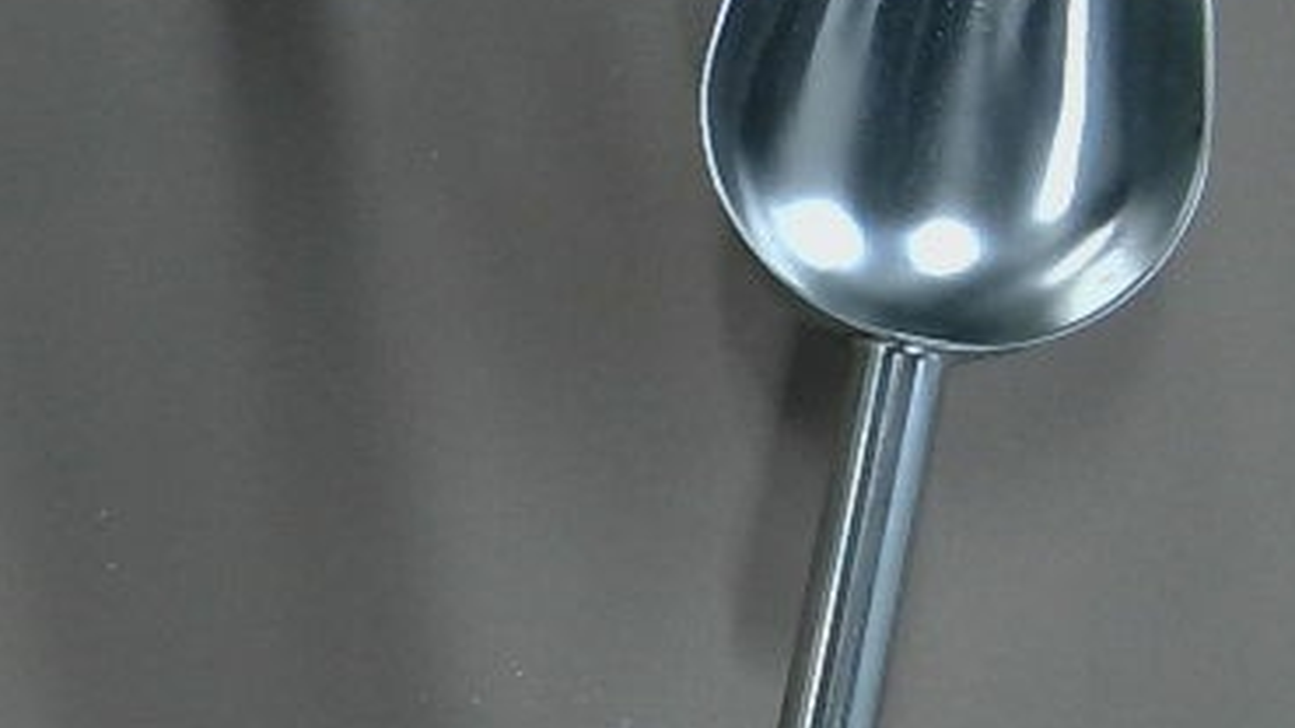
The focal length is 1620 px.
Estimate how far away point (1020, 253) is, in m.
0.320
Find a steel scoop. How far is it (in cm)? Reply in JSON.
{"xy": [971, 68], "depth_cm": 32.6}
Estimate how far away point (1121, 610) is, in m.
0.348
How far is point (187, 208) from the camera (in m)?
0.362
